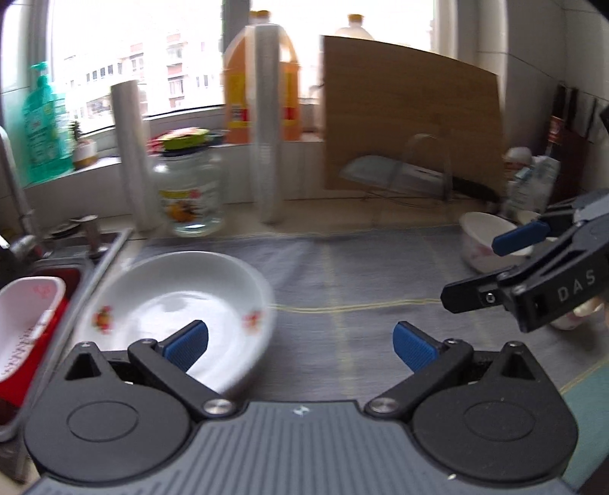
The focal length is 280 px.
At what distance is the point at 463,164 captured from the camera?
1.360 ft

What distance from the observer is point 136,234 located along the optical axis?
1.340 feet

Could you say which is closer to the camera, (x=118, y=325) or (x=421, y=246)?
(x=118, y=325)

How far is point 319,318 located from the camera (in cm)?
27.0

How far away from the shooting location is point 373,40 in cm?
34.6

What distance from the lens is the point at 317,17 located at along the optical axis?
410mm

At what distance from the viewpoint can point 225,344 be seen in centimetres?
22.5

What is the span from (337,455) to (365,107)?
43.1 cm

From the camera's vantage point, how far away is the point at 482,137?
0.40 metres

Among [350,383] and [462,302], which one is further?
[350,383]

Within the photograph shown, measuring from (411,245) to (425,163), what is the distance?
0.14 meters

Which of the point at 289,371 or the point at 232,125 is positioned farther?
the point at 232,125

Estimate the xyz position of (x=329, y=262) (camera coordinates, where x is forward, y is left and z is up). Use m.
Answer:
(0.348, -0.032, -0.009)

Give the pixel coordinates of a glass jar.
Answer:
(190, 194)

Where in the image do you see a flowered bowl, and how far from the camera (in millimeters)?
[483,244], 292 millimeters

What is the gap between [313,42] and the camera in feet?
1.39

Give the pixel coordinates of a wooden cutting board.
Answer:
(411, 126)

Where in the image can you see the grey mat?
[362, 274]

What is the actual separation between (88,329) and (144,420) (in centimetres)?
21.2

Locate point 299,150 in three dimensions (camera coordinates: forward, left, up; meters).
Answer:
(0.455, 0.006, 0.175)

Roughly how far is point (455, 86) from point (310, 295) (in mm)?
428
